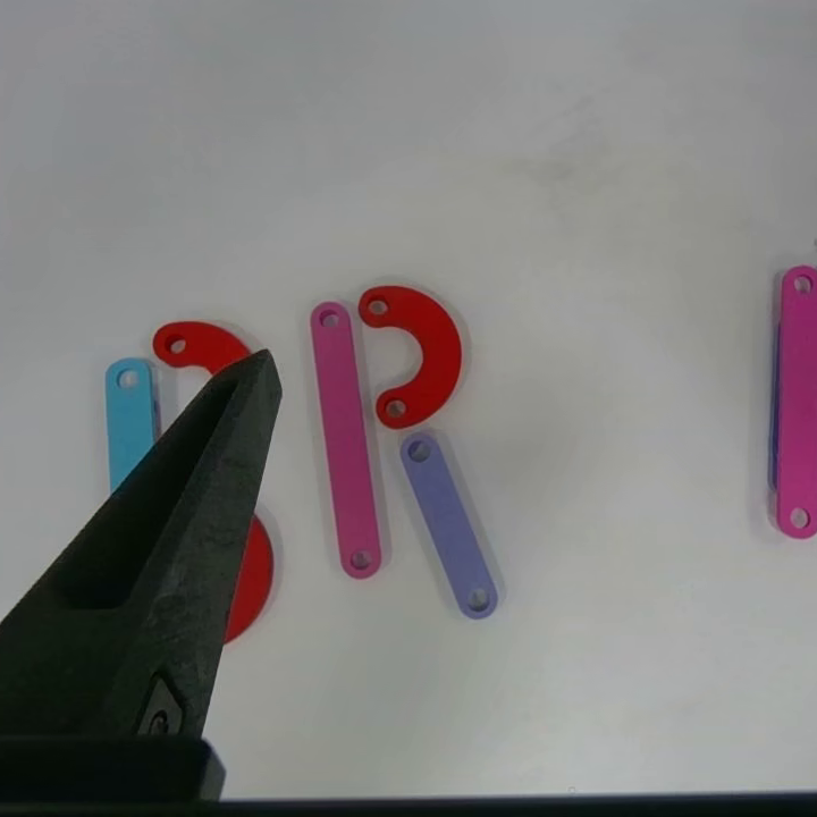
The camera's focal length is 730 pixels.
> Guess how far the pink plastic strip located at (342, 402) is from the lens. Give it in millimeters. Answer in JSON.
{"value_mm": 340}
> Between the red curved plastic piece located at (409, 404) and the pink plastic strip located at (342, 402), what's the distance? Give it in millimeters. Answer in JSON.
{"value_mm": 31}
